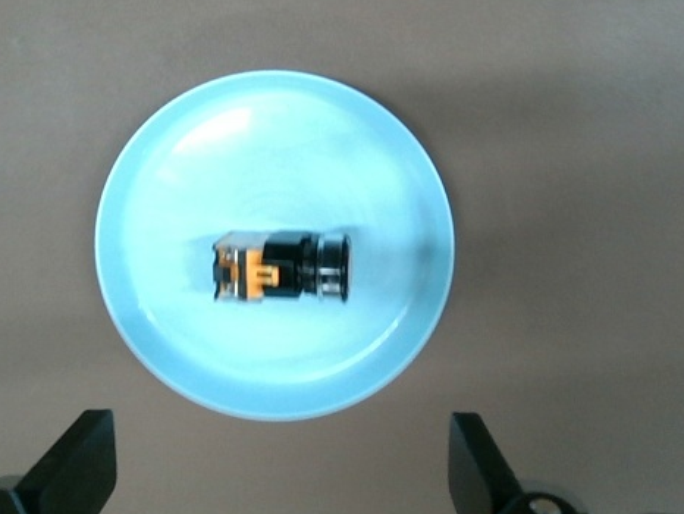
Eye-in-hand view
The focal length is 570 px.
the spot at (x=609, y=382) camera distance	34.1 cm.
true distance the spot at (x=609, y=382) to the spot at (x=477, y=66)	19.8 cm.
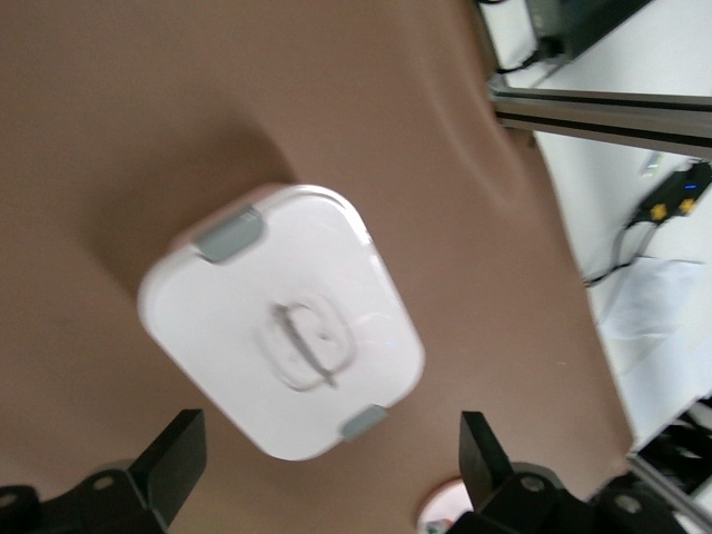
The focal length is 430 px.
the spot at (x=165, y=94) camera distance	47.2 cm.
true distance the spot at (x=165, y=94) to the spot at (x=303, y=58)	16.3 cm.
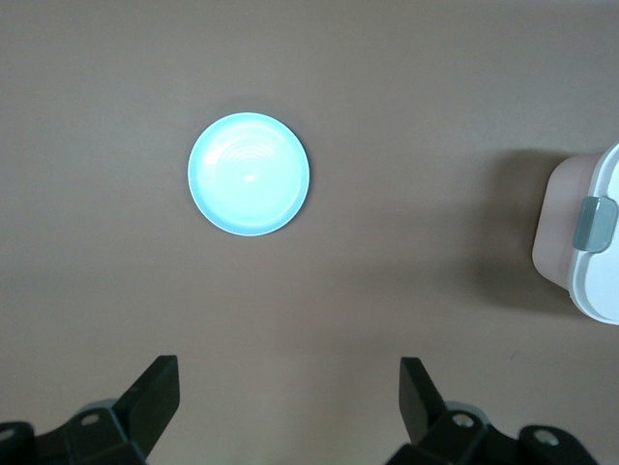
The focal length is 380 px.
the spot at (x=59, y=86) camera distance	56.8 cm.
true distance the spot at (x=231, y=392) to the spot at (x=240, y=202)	32.9 cm.
